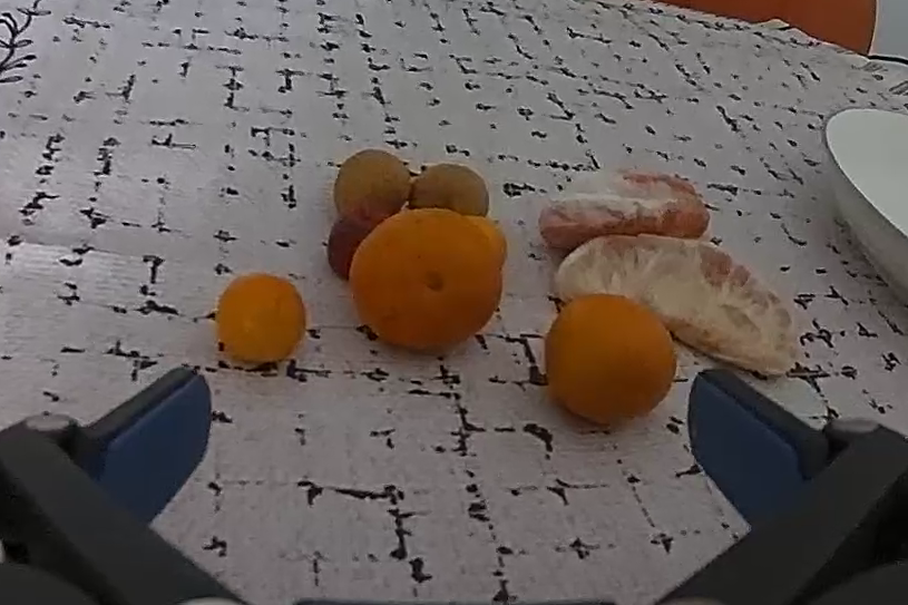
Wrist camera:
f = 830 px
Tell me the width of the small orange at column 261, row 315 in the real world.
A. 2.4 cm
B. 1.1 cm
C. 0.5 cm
A. 2.4 cm
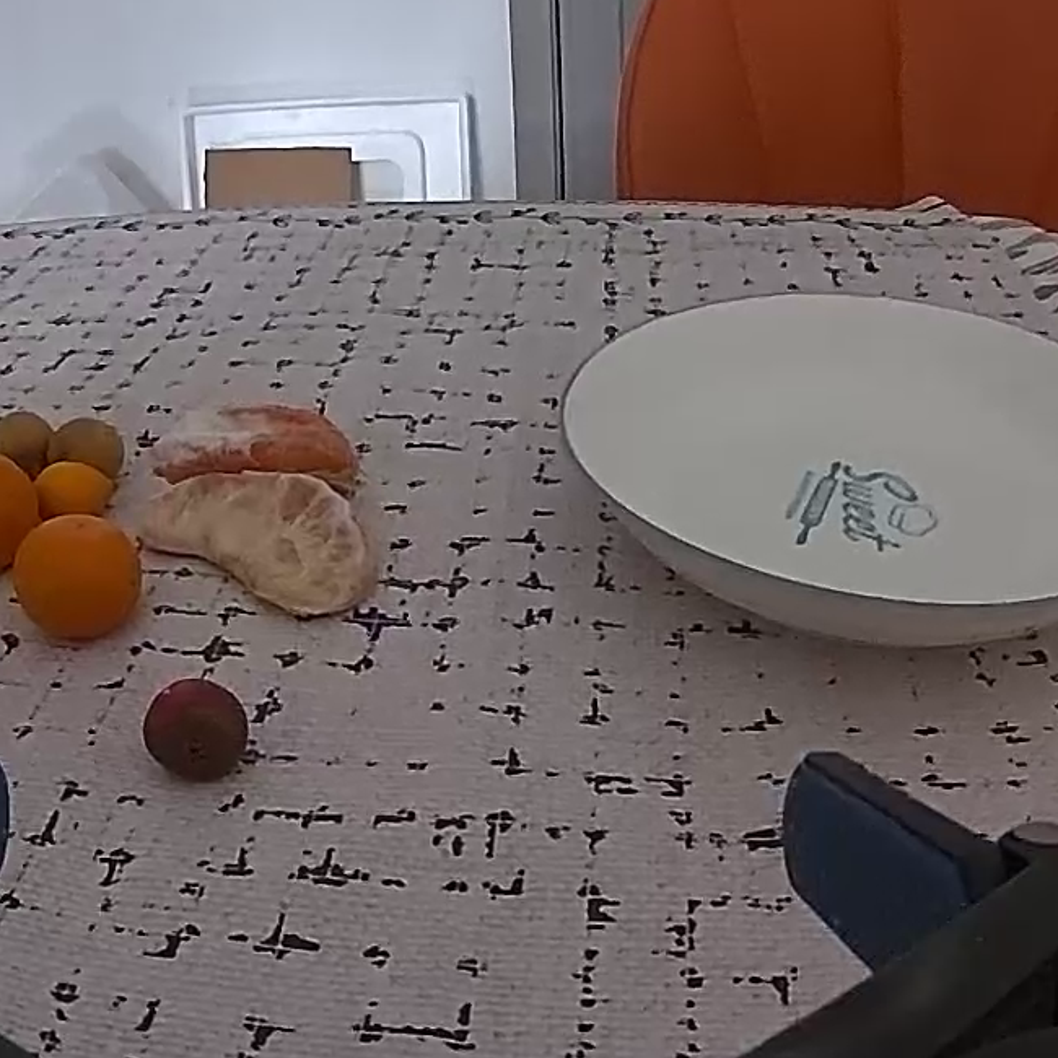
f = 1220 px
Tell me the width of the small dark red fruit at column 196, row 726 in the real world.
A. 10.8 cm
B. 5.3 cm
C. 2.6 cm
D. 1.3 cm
C. 2.6 cm
